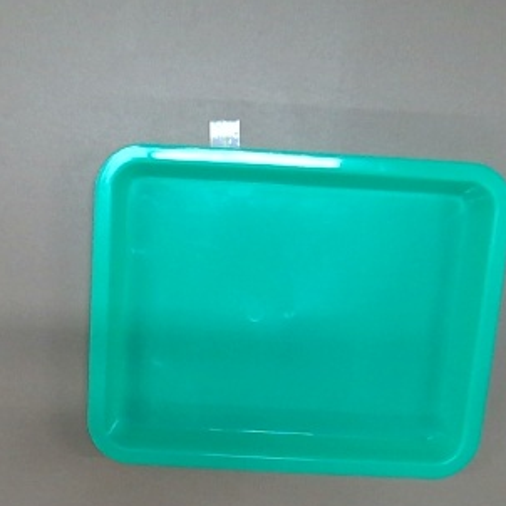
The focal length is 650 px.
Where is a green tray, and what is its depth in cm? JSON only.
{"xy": [295, 305], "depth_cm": 56.0}
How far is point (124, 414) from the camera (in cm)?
58.4
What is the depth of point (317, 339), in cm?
56.6
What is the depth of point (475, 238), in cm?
53.4
